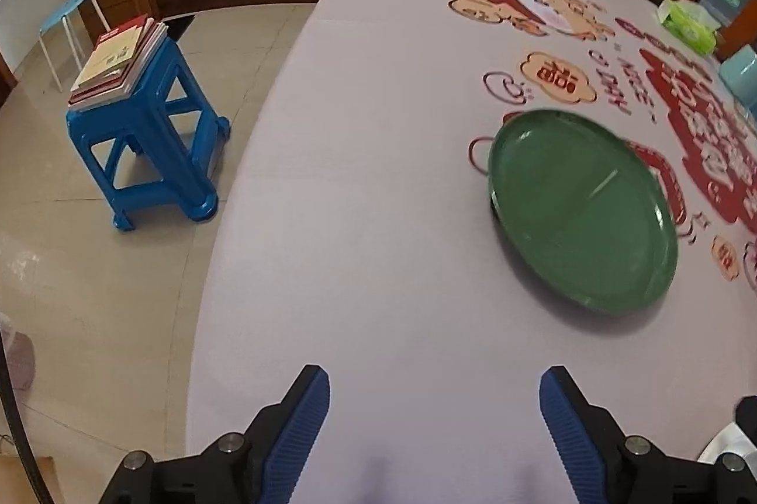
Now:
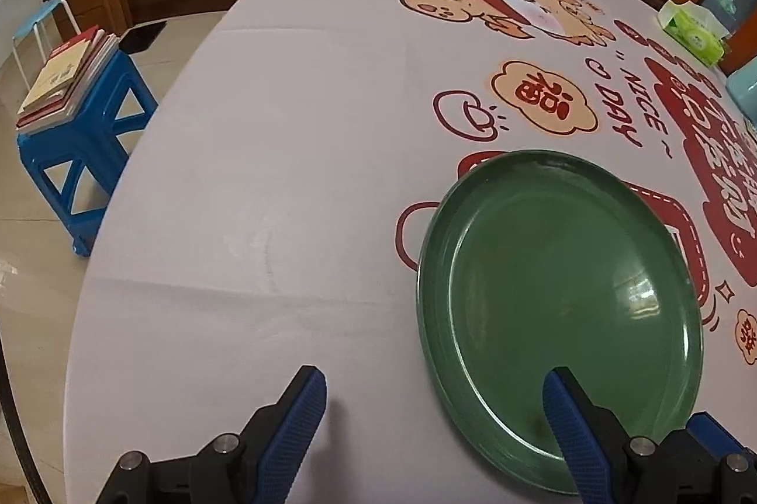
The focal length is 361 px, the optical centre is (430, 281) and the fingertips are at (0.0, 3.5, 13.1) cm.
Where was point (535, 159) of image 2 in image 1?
[552, 112]
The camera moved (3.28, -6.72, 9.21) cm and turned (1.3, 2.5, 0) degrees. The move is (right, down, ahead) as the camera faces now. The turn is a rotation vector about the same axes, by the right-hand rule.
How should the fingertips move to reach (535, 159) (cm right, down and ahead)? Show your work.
Match in image 1: (552, 112)
Lens distortion: too large to triangulate
Depth ≈ 17.9 cm
Right of the camera ≈ 5.6 cm
Down from the camera ≈ -6.5 cm
From the fingertips = (right, down, depth) - fingertips = (5.6, -6.5, 17.9) - (0.0, 3.5, 13.1) = (5.6, -10.0, 4.8) cm
Between the fingers? no
